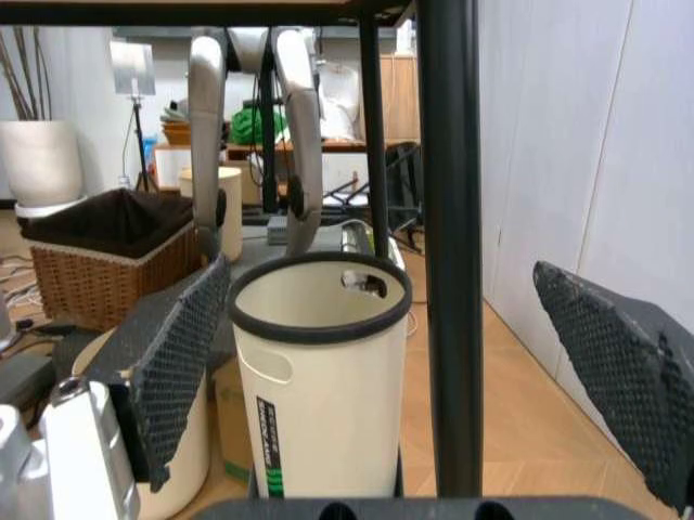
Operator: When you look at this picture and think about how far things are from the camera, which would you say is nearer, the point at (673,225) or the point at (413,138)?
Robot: The point at (673,225).
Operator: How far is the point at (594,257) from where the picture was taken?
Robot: 89 cm.
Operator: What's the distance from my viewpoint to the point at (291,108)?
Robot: 97 cm.
